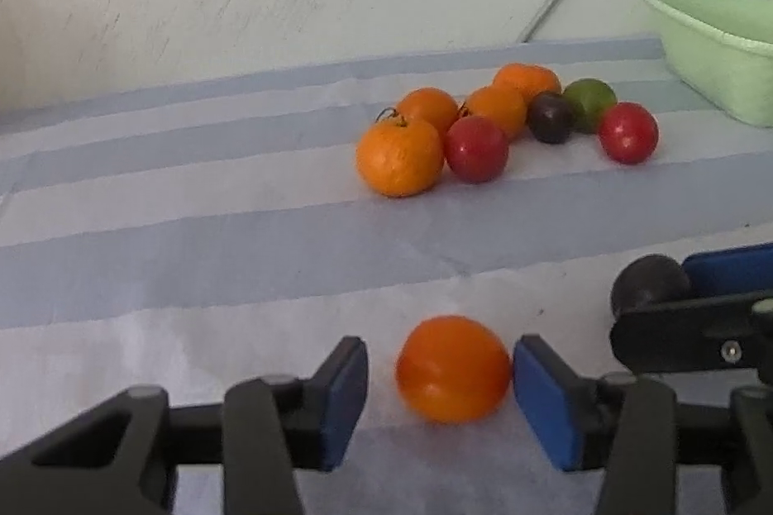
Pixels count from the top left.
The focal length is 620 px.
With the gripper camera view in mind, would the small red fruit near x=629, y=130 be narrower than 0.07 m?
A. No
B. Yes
B. Yes
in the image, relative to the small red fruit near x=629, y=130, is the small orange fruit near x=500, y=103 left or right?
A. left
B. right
A. left
